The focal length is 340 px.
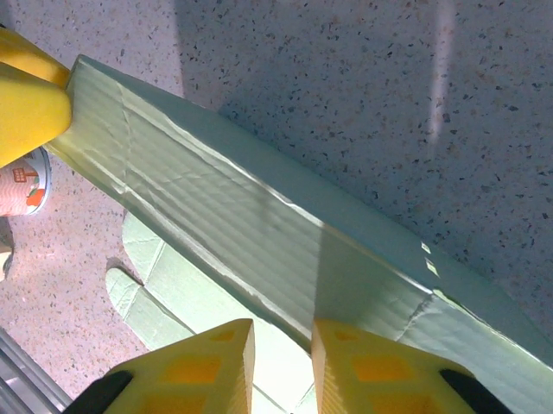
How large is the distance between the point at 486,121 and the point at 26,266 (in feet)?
1.246

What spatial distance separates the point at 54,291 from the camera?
11.79 inches

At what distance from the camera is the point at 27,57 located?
130mm

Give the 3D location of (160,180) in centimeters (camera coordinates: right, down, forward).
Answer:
(-4.0, -1.0, 11.5)

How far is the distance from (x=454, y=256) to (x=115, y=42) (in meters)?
0.267

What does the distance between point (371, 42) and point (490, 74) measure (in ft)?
0.198

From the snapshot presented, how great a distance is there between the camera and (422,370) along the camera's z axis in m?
0.063

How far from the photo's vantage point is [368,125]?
184 mm

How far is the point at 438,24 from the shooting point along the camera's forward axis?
0.166 metres

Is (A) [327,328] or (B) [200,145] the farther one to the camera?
(B) [200,145]

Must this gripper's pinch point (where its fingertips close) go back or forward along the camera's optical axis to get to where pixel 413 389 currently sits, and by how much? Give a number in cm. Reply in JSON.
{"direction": "back", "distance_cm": 3.5}

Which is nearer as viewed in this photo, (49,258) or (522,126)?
(522,126)

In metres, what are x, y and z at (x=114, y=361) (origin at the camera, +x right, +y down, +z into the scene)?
(-0.136, 0.126, 0.278)

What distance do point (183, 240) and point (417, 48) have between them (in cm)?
15.0

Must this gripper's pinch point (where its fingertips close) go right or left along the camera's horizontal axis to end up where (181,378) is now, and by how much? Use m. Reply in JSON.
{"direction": "left", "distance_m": 0.021}

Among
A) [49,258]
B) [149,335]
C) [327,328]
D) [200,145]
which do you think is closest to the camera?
[327,328]

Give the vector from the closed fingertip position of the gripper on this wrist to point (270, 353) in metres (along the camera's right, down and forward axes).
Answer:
(-0.006, 0.059, 0.128)

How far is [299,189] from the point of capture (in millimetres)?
119

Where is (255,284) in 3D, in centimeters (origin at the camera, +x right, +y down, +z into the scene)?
(-0.7, 2.2, 10.2)

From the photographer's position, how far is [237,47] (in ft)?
0.686

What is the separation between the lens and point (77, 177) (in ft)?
0.901

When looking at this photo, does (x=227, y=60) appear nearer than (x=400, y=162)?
No

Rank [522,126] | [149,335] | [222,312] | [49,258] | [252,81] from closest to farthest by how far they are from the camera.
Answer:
[522,126]
[252,81]
[222,312]
[149,335]
[49,258]

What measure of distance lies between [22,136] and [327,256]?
0.346 feet

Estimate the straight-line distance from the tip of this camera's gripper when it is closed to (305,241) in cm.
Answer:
2.7

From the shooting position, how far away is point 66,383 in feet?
1.002

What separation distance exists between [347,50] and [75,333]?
311 mm
